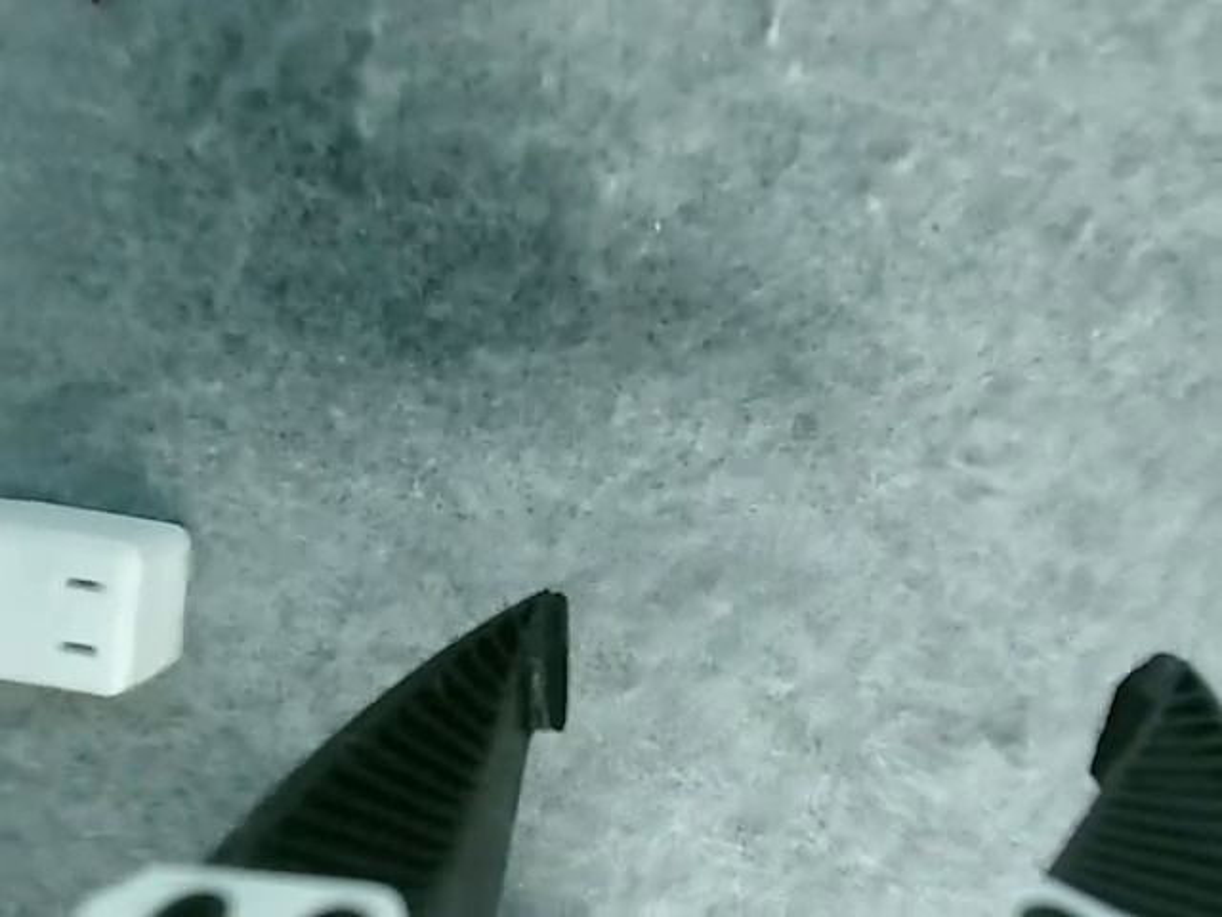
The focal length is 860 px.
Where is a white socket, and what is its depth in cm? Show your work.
Pixel: (88, 608)
Opposite edges: (80, 692), (97, 513)
Apparent size = sqrt((97 - 80)^2 + (692 - 513)^2) = 180 px
Actual size: about 3.2 cm
Distance from the camera = focal length * actual size / apparent size = 860 * 3.2 / 180 = 15.3 cm
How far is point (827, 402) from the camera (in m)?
0.17
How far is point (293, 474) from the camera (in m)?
0.17
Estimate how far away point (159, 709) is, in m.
0.17
